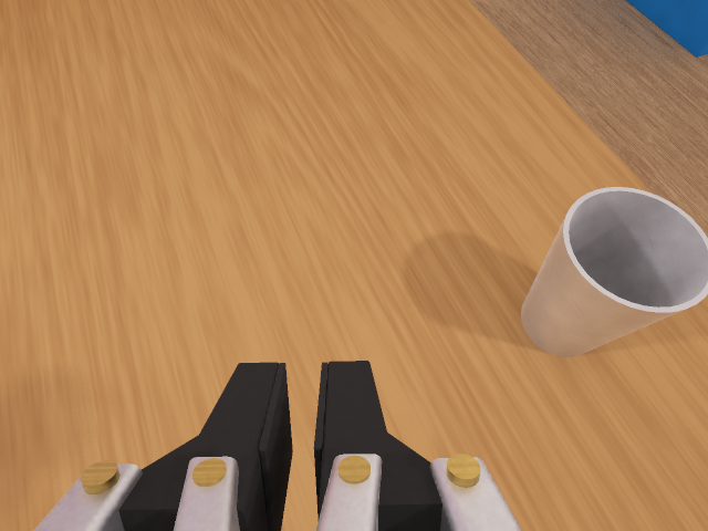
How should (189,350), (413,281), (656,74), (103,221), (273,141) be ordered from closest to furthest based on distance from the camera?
(189,350)
(413,281)
(103,221)
(273,141)
(656,74)

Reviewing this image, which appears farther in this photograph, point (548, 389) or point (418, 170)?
point (418, 170)

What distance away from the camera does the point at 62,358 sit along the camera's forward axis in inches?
12.84

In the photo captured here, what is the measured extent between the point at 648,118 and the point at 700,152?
0.576 ft

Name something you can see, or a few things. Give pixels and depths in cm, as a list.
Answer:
- cup (624, 261): 30.3 cm

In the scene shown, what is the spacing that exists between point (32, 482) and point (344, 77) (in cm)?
42.6

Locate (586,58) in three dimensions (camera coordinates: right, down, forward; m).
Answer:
(0.792, -0.705, 1.552)

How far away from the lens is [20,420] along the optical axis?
1.002 feet

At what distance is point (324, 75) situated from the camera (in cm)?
47.6

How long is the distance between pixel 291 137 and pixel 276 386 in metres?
0.38

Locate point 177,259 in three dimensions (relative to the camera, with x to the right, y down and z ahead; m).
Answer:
(-0.142, -0.005, 0.367)

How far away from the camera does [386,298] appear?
1.154 feet

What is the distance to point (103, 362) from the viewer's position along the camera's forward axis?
0.33 m

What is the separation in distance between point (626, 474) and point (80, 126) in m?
0.53

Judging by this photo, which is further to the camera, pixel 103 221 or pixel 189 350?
pixel 103 221

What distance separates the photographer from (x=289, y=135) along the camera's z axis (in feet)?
1.42

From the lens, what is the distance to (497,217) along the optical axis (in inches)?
15.34

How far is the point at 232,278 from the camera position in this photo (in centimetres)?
35.9
